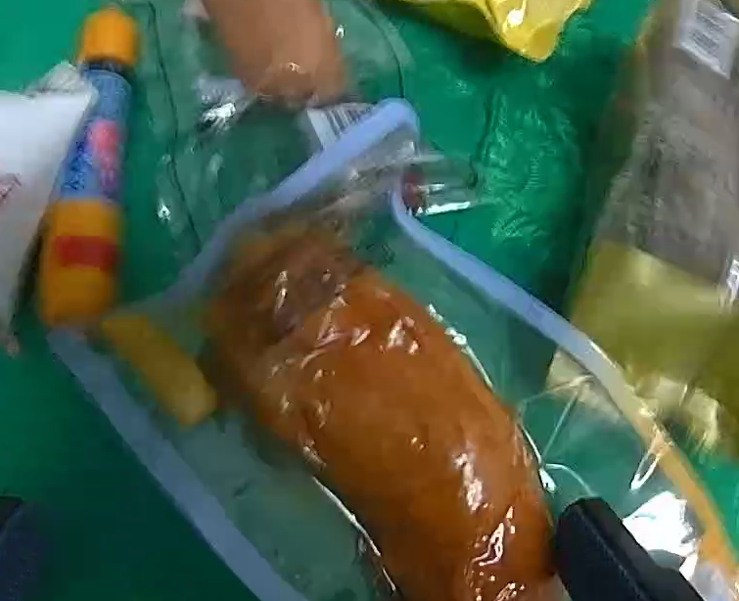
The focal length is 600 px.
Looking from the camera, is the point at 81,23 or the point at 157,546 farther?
the point at 81,23

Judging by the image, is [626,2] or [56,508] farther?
[626,2]

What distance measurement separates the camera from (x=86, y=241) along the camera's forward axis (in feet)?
0.43

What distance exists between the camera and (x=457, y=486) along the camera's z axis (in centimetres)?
10.2

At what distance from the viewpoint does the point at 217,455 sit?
0.12 m

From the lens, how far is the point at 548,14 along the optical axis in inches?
7.40

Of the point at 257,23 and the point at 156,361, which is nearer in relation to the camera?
the point at 156,361

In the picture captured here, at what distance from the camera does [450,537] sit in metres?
0.10

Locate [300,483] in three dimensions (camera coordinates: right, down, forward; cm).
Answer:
(-1.4, 3.8, 12.3)

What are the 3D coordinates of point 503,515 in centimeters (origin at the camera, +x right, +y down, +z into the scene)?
(2.5, 3.9, 10.4)

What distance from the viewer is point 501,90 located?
0.19 meters

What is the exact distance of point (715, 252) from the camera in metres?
0.12

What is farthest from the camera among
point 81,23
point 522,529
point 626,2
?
point 626,2

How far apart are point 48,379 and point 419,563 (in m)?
0.10

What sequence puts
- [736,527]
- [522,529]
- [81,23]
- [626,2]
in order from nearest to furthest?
[522,529] → [736,527] → [81,23] → [626,2]

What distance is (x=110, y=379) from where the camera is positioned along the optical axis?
0.12m

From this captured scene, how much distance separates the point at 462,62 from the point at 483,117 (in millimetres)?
23

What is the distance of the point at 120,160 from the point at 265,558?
0.11 m

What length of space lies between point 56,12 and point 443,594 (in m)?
0.21

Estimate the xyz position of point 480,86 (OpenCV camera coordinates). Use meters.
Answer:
(0.037, -0.070, 0.188)

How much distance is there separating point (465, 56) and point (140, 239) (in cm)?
12.1

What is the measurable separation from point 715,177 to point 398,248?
0.08 m

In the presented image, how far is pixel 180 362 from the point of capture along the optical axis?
4.78 inches
